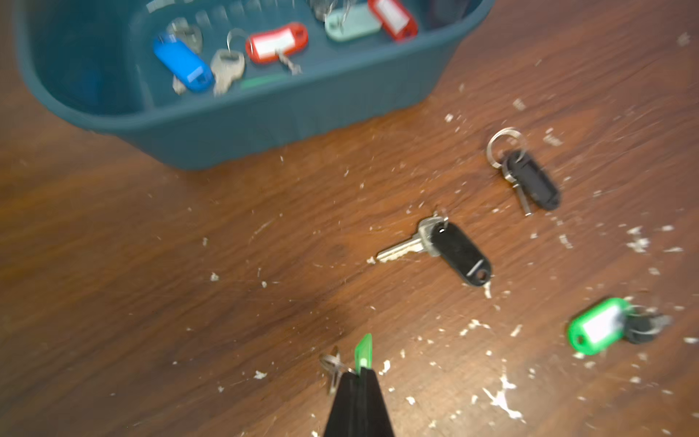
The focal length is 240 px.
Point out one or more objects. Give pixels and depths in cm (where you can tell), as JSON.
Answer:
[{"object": "green plastic tag", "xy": [364, 350]}, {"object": "brown wooden table", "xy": [189, 265], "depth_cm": 16.4}]

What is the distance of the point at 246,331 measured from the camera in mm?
158

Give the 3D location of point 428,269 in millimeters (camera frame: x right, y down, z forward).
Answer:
(54, 22, 170)

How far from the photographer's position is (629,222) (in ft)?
0.601

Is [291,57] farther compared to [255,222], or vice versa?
[291,57]

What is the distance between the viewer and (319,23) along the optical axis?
0.666ft

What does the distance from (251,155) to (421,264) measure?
0.143 meters

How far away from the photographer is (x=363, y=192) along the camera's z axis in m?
0.179

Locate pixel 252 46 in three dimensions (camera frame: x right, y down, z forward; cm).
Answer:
(-7.6, -13.7, 19.0)

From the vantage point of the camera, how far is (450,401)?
0.508 ft

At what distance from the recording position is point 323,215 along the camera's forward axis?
0.572 feet

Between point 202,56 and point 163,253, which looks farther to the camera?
point 202,56

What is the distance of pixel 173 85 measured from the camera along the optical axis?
18.4 centimetres

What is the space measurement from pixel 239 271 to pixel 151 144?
0.273ft

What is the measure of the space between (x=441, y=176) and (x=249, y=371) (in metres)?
0.181

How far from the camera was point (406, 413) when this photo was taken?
0.153 metres

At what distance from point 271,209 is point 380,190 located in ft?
0.260
